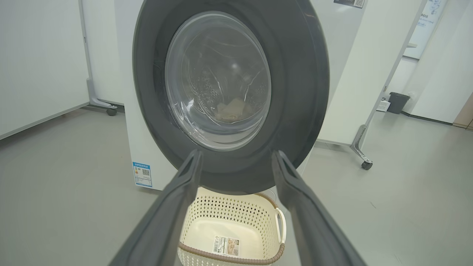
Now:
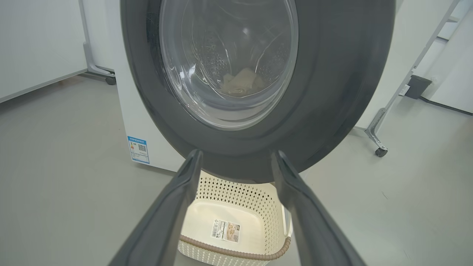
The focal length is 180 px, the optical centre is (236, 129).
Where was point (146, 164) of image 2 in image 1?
[149, 188]
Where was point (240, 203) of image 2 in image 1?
[238, 219]
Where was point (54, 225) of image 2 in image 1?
[64, 249]
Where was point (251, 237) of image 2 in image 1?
[250, 250]
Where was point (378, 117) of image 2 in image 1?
[360, 133]
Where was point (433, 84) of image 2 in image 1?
[411, 99]
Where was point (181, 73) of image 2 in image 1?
[182, 107]
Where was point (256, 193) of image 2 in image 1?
[252, 208]
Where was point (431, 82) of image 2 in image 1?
[409, 97]
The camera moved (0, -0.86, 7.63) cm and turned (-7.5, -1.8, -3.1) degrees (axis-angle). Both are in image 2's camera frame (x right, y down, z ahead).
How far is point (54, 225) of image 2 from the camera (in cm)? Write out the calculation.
Same point in image 1: (64, 249)
Lens distortion: too large to triangulate
Depth by eye ≈ 43.2 cm
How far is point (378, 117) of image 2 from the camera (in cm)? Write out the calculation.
Same point in image 1: (360, 133)
Lens distortion: small
Corrected for the turn = (360, 133) rotated by (7.5, 1.8, 3.1) degrees = (369, 116)
Shift in x = 369 − 378 = -9 px, too small to triangulate
Depth by eye ≈ 105.6 cm
